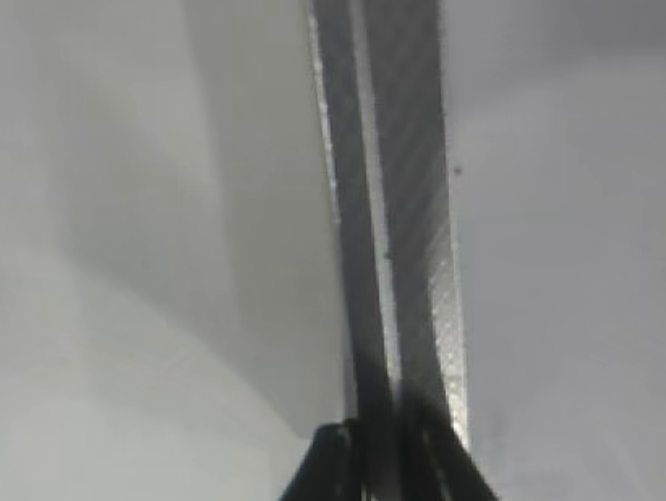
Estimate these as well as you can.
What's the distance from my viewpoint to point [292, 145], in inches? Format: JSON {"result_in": 4.9}
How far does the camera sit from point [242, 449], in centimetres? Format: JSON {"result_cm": 13.8}
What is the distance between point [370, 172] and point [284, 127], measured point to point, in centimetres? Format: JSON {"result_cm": 1.5}
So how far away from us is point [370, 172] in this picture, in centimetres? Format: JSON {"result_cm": 11.9}
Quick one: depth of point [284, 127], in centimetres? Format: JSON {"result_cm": 12.3}
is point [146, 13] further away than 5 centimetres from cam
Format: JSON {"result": true}
